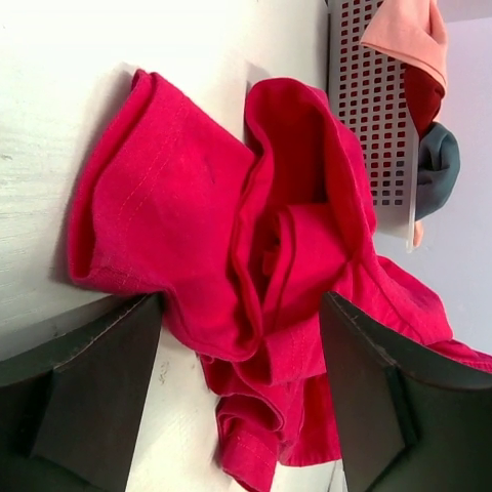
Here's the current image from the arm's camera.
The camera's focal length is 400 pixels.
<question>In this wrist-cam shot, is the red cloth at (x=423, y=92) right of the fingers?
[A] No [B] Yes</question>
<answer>B</answer>
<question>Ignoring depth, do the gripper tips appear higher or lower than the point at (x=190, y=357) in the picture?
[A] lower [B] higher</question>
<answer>B</answer>
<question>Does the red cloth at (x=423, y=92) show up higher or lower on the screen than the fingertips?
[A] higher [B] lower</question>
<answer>A</answer>
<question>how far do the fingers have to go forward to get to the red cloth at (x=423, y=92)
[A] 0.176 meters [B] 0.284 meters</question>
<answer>B</answer>
